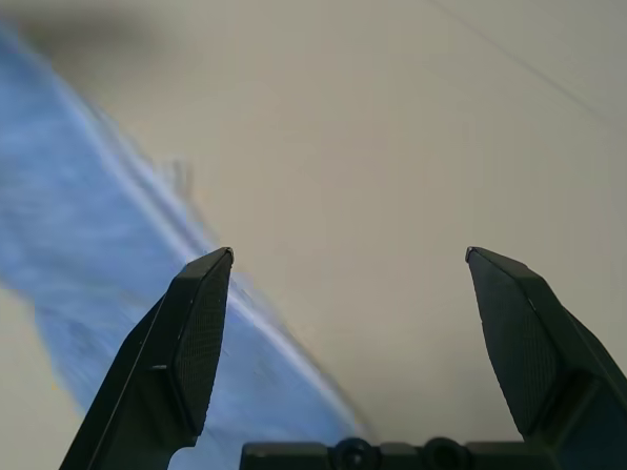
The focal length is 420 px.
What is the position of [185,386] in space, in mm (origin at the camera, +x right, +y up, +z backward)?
(-26, -31, -85)

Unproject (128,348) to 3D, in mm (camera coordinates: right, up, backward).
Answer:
(-37, -23, -83)

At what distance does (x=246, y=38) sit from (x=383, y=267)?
0.210 metres

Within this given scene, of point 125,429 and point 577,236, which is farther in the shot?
point 577,236

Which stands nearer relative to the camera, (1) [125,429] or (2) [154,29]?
(1) [125,429]

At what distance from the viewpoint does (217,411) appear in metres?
0.236

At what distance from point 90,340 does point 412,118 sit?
0.873ft

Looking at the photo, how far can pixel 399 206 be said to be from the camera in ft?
0.956

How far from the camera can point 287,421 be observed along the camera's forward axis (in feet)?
0.780

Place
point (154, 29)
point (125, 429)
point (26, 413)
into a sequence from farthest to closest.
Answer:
1. point (154, 29)
2. point (26, 413)
3. point (125, 429)

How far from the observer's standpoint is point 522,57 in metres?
0.339

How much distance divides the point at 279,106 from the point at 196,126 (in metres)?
0.063

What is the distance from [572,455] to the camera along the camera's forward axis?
0.080m

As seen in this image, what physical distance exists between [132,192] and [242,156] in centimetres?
7.9

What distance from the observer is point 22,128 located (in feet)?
0.918

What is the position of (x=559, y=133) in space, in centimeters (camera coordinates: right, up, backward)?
(18.9, 7.8, -31.5)

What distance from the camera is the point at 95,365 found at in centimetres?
24.1

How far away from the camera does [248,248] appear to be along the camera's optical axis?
275mm

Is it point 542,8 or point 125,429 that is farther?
point 542,8

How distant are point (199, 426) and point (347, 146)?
243 millimetres

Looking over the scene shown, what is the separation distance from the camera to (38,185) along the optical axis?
270 mm

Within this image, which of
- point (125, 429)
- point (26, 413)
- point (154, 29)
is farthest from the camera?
point (154, 29)

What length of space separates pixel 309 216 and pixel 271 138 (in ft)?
0.216
